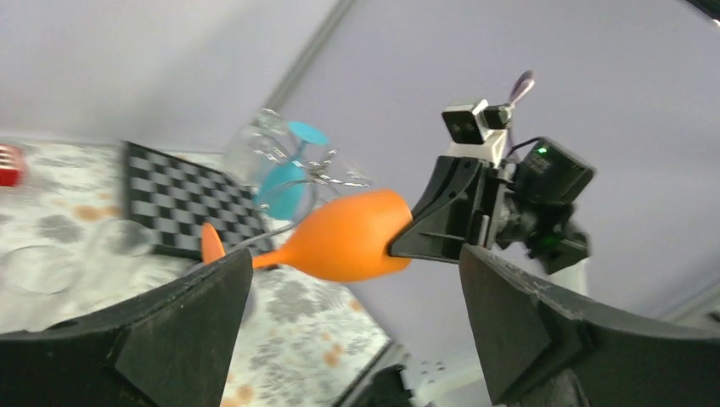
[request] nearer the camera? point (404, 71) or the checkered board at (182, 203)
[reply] checkered board at (182, 203)
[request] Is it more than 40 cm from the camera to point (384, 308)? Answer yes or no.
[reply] yes
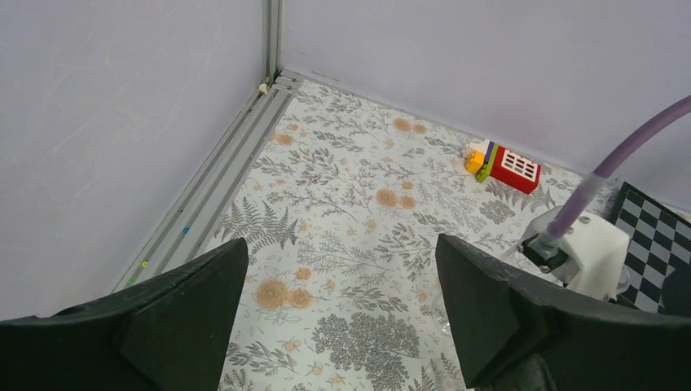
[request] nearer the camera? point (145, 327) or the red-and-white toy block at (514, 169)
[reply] point (145, 327)
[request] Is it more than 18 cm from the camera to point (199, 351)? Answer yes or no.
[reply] no
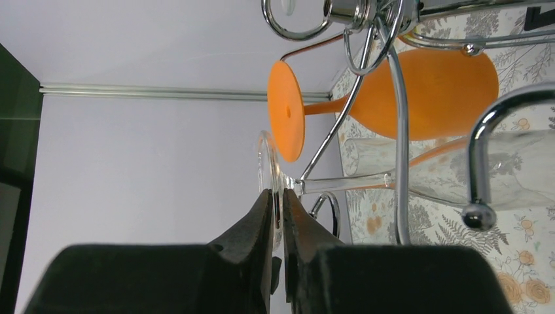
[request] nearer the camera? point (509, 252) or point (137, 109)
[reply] point (509, 252)
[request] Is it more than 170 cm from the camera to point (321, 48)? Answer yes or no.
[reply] no
